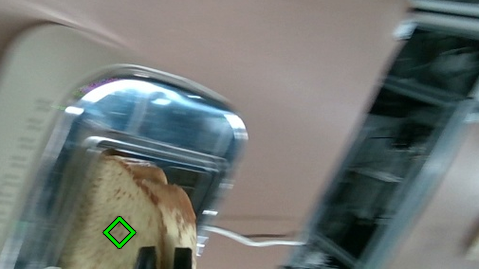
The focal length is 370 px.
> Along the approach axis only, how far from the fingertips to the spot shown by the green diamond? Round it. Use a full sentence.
In the gripper's forward direction, the gap from the tips to the spot shown by the green diamond measures 2 centimetres.
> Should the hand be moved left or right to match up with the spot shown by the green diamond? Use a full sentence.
Aligning the TCP with the spot shown by the green diamond requires a shift to the left.
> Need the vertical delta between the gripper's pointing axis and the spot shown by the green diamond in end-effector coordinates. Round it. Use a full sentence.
In the tool frame, the up-or-down offset from the tool line to the spot shown by the green diamond is 1 centimetre up.
